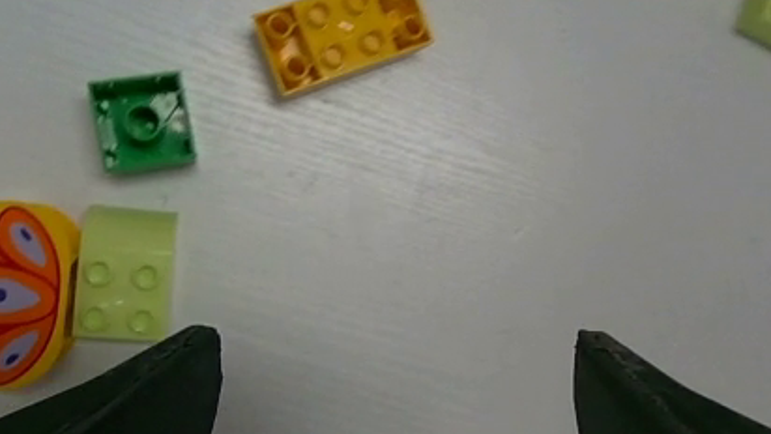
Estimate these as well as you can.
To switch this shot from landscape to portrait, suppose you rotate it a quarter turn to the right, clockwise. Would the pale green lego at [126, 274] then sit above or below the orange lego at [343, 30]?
Above.
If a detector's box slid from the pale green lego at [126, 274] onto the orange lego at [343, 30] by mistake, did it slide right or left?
Right.
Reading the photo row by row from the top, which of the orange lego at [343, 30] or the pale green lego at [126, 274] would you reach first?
The orange lego.
